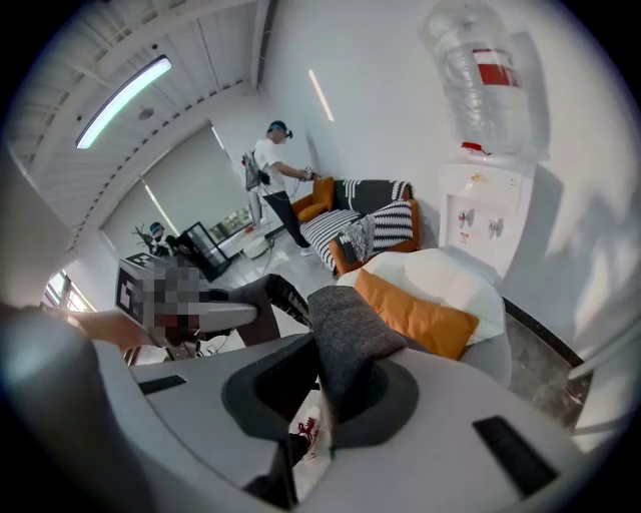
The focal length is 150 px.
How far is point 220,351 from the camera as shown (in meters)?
1.117

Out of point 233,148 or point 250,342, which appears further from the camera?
point 233,148

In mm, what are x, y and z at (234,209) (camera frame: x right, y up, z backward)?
(-1697, 901, -2527)

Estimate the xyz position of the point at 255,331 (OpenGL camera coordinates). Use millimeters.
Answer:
(-95, -102, -186)

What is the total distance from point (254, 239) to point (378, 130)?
2.397 metres

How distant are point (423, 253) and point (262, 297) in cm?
62.2

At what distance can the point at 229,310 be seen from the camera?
0.162m

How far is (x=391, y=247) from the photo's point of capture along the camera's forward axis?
2.772 ft

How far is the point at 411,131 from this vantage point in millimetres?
602

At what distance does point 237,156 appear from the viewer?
201.3 cm

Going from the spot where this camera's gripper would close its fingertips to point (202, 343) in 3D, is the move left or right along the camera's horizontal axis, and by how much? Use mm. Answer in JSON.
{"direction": "left", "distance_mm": 1345}

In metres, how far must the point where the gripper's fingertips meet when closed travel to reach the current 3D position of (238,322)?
0.124

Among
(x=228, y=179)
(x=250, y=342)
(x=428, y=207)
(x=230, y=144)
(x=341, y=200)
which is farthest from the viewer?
(x=228, y=179)

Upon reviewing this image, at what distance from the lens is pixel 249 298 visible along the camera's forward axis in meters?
0.182

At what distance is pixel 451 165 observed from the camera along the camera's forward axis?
13.22 inches

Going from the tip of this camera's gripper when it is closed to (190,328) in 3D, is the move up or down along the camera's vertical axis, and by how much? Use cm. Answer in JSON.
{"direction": "down", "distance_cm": 3.6}

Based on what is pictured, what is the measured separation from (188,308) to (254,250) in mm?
2407

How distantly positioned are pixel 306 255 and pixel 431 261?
1476 mm

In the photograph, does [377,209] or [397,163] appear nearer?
[397,163]

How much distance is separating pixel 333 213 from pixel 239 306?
4.925 feet

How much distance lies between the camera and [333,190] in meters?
1.619

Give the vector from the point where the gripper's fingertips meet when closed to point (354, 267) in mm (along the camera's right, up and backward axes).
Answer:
(172, 0, -732)

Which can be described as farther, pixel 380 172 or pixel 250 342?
pixel 380 172

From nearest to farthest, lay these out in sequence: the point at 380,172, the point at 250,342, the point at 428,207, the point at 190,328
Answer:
1. the point at 190,328
2. the point at 250,342
3. the point at 428,207
4. the point at 380,172

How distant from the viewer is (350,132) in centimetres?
99.7

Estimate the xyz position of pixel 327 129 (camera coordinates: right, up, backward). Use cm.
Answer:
(2.1, 123.7, -119.9)

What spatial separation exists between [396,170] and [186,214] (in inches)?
130.31
